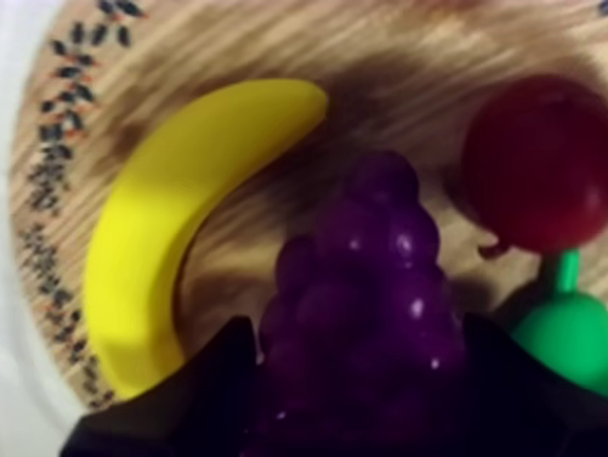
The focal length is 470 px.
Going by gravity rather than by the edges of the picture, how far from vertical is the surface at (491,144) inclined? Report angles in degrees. 38
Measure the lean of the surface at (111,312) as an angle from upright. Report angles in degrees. 80
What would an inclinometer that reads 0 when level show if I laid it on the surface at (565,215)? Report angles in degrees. 18
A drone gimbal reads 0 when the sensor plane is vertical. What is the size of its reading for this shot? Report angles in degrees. 68
